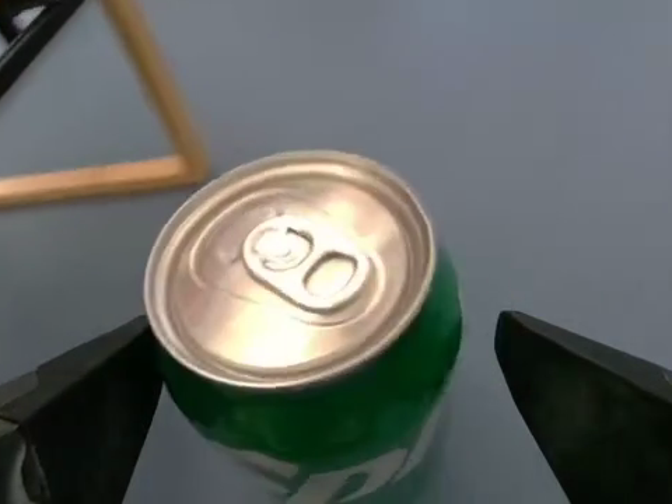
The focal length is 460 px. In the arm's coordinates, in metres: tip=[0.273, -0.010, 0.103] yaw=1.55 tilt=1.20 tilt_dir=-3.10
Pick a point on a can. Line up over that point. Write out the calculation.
Can: at (308, 329)
Spot straight below the gripper: (333, 335)
Gap right in the picture ~ -0.003 m
Gap up in the picture ~ -0.019 m
Picture right, in the arm's axes = (cos(yaw), sin(yaw)) = (cos(1.55), sin(1.55)) = (0.021, 1.000)
Picture up, in the arm's axes = (-sin(yaw), cos(yaw)) = (-1.000, 0.021)
Move = gap right * picture right + gap up * picture up = -0.003 * (0.021, 1.000) + (-0.019) * (-1.000, 0.021) = (0.019, -0.003) m
Goal = tip + move = (0.273, -0.010) + (0.019, -0.003) = (0.292, -0.013) m
Distance to move = sqrt(0.019**2 + (-0.003)**2) = 0.019 m
Already lined up (within 0.02 m)? 0.019 < 0.02, so yes
